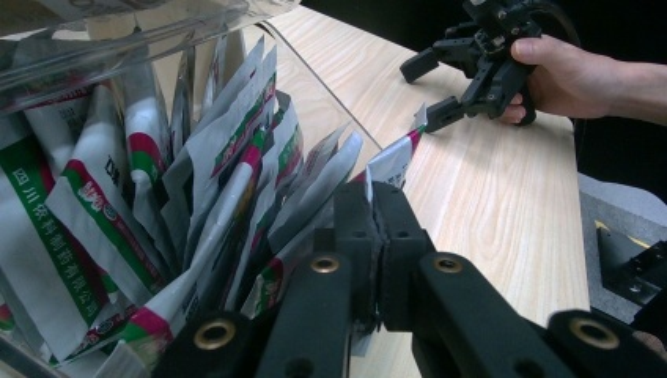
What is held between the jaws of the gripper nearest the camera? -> The gripper is pinching a thin, light-coloured packet with coloured stripes.
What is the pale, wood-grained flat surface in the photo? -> It is a tabletop.
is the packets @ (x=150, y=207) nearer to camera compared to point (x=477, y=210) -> Yes
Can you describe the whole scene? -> A black gripper in the foreground is pinching a packet beside a clear container filled with many similar printed packets. They are on a table with a light wood-grain surface. At the upper right, a person's hand is next to a second black gripper-like device.
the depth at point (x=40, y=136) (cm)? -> 8.9 cm
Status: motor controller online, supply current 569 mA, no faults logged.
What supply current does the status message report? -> 569 mA
